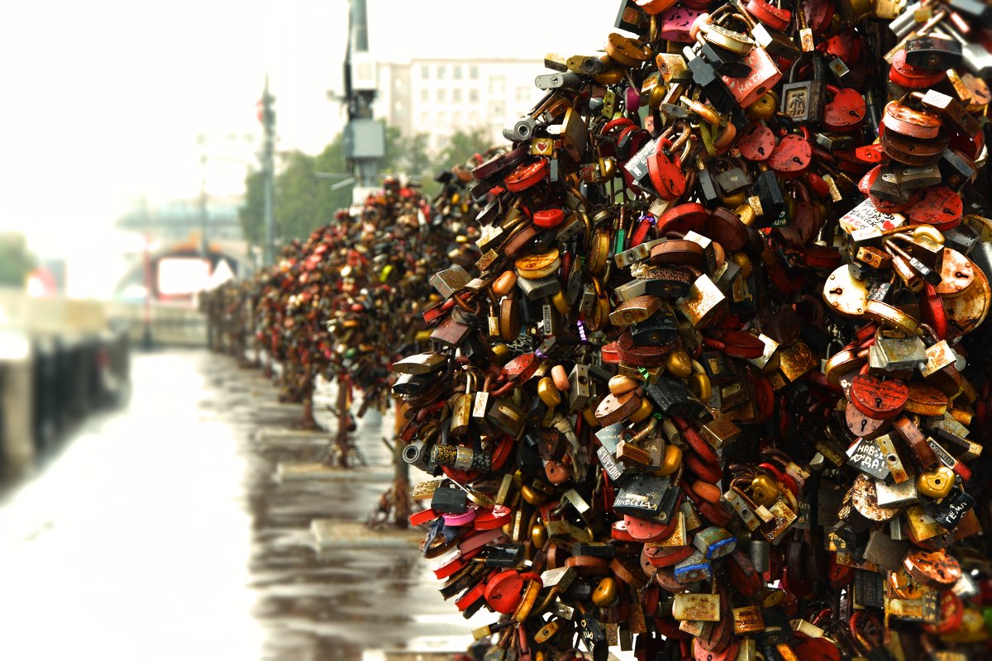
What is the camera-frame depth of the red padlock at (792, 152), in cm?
330.9
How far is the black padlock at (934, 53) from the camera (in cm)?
221.7
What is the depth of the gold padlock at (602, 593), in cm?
355.3
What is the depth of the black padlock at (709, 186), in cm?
316.0
